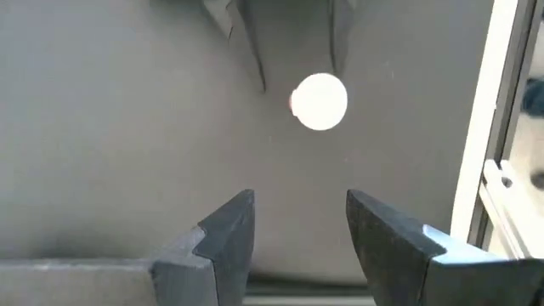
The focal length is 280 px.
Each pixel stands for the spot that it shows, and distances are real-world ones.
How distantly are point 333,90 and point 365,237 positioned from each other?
3.10 inches

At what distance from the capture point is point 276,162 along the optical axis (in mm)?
206

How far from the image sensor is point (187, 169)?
0.668ft

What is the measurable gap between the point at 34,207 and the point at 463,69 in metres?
0.33

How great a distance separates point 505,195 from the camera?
20.0 cm

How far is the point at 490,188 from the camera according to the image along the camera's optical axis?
209 mm

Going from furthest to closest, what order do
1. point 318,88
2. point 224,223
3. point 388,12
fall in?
point 388,12
point 318,88
point 224,223

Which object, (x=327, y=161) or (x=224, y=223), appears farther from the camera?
(x=327, y=161)

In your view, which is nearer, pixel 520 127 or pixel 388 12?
pixel 388 12

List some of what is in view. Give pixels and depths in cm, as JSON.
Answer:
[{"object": "white cap", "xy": [320, 102], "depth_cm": 14.0}]

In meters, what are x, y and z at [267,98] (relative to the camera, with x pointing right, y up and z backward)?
(-0.005, 0.041, -0.196)

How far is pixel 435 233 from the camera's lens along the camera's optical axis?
68 millimetres

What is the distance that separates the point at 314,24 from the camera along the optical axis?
18.8 cm

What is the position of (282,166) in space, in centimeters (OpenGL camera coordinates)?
(0.6, -0.8, -20.7)

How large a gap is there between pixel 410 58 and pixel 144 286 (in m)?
0.22

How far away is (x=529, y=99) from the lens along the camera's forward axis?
8.19 inches

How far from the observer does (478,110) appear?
0.21 m

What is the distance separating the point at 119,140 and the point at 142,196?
4.4 centimetres
